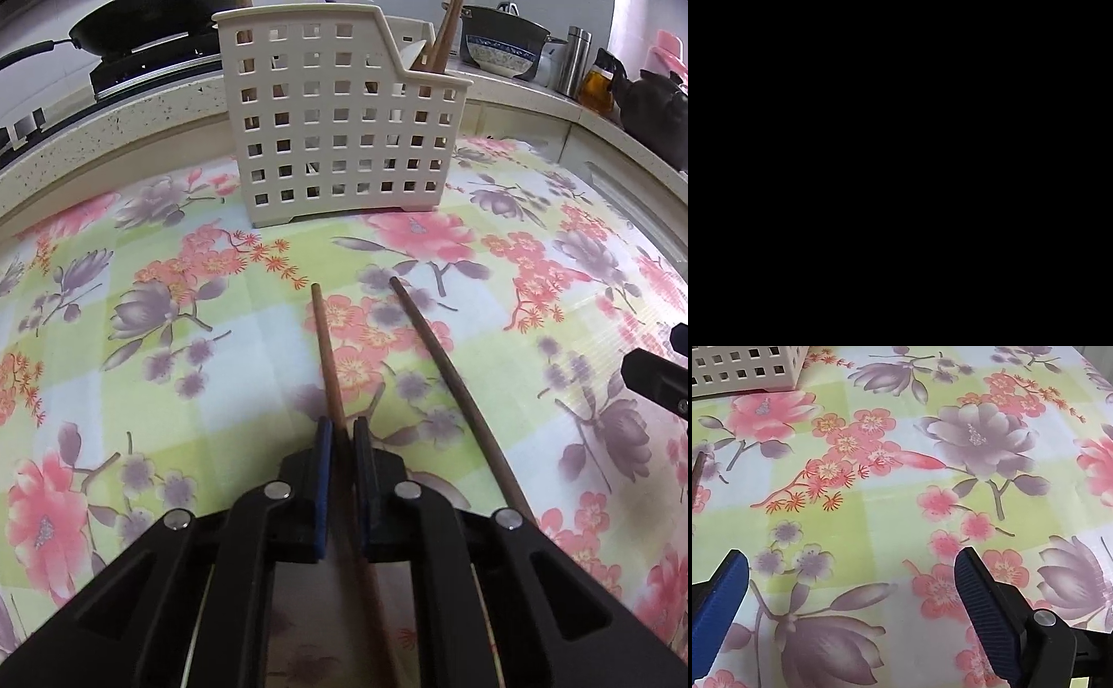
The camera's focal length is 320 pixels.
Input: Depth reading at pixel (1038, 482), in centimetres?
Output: about 19.6 cm
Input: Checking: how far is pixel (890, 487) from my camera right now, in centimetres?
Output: about 18.9 cm
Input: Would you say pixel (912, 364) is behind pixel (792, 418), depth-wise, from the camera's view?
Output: yes
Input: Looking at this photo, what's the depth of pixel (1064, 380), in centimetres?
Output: about 26.2 cm
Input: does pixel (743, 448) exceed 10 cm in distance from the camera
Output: yes
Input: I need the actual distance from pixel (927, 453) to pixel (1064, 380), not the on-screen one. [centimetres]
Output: about 17.9 cm
